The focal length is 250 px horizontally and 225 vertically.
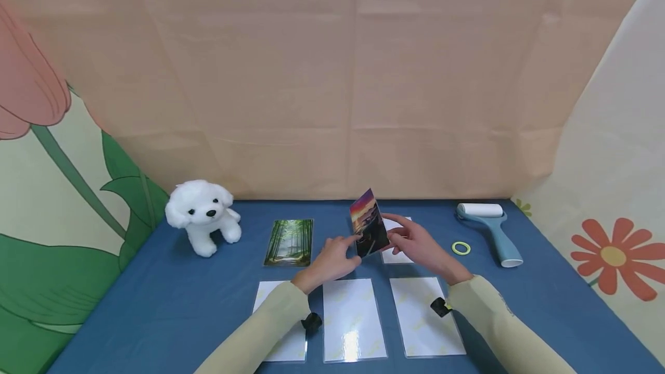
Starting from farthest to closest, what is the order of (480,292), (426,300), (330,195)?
(330,195), (426,300), (480,292)

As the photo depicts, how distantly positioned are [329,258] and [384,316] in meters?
0.17

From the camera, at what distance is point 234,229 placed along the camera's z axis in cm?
61.0

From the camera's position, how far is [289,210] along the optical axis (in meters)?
0.70

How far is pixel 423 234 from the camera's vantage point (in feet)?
1.46

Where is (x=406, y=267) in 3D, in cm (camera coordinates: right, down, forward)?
(16.6, 20.0, 55.1)

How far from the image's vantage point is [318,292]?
509mm

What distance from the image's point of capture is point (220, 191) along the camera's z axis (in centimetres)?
54.0

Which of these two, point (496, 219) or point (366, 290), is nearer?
point (366, 290)

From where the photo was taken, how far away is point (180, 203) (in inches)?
19.11

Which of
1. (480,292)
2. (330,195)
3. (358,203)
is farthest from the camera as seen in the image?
(330,195)

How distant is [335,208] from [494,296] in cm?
43.1

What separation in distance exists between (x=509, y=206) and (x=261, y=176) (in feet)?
2.41

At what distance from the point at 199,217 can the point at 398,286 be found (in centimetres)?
43.6

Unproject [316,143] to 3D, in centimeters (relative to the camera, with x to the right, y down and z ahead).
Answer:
(-3.7, -11.4, 57.7)

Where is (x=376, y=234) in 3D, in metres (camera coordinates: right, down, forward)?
(0.096, 0.114, 0.532)

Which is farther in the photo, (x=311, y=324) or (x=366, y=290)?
(x=366, y=290)

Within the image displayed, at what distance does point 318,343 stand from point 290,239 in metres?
0.26

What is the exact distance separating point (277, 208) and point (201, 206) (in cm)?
23.8

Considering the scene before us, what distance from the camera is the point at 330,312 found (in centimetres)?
47.5

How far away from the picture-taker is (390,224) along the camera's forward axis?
512 mm

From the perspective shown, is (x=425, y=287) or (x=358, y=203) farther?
(x=358, y=203)

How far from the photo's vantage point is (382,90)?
0.48 m
